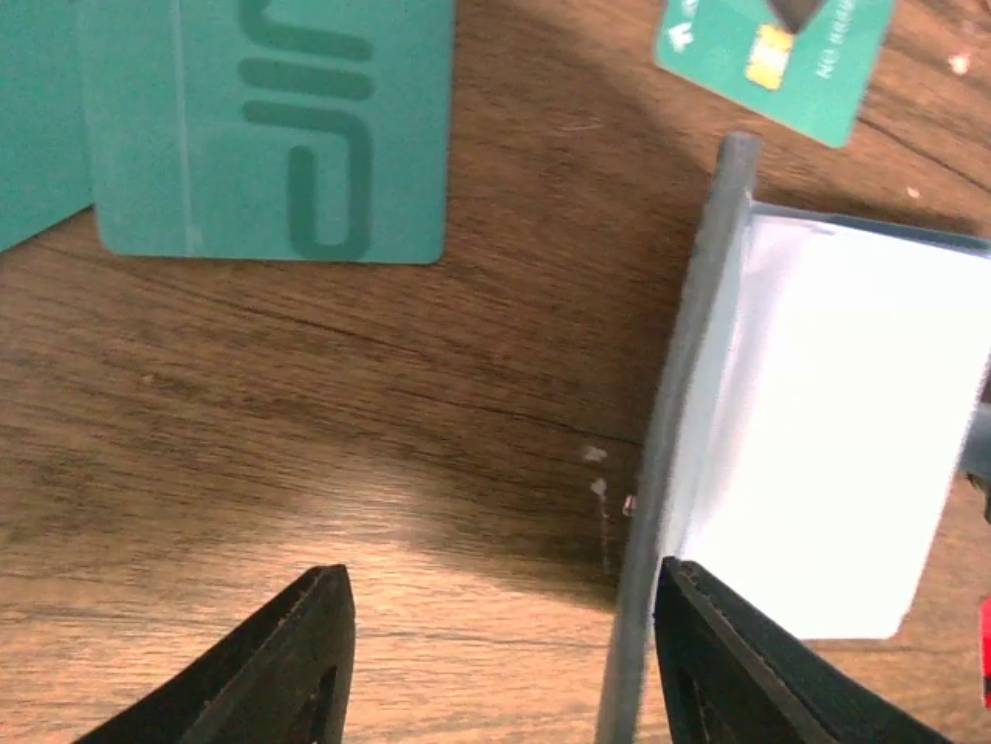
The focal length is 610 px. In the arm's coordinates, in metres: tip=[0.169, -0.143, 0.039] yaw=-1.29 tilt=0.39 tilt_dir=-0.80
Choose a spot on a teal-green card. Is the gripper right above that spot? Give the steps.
Teal-green card: pixel (264, 127)
Going straight down, the gripper lands at: (448, 506)
Offset right in the picture ≈ -0.029 m
Offset up in the picture ≈ 0.072 m
Picture right, in the arm's axes = (cos(yaw), sin(yaw)) = (cos(-1.29), sin(-1.29)) = (0.277, -0.961)
Picture up, in the arm's axes = (-sin(yaw), cos(yaw)) = (0.961, 0.277)
Move = offset right × picture right + offset up × picture up = -0.029 × (0.277, -0.961) + 0.072 × (0.961, 0.277) = (0.061, 0.048) m
Target = tip + move = (0.169, -0.143) + (0.061, 0.048) = (0.230, -0.095) m
Distance to move = √(0.061² + 0.048²) = 0.078 m
Lined up (within 0.02 m)? 0.078 ≥ 0.02, so no
